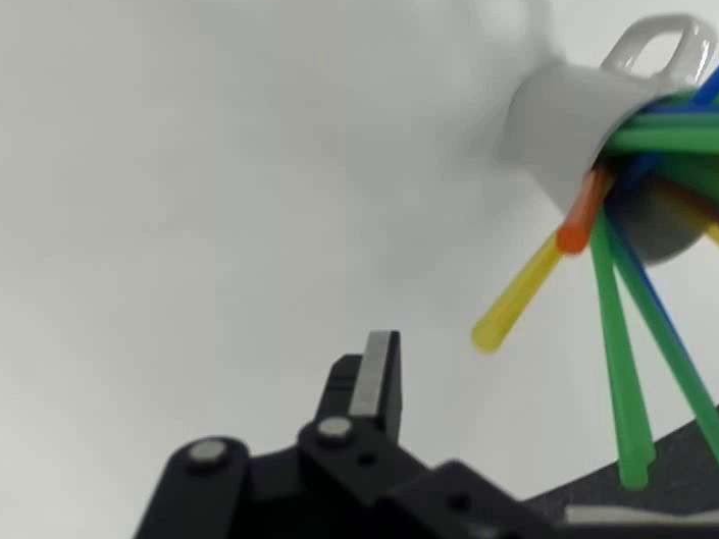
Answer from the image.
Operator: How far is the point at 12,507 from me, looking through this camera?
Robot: 431mm
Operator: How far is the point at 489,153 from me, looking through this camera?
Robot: 399mm
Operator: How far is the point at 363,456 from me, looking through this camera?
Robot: 108mm
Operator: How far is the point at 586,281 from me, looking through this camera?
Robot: 464mm
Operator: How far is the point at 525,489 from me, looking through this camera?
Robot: 548mm
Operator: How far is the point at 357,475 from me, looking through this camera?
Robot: 103mm
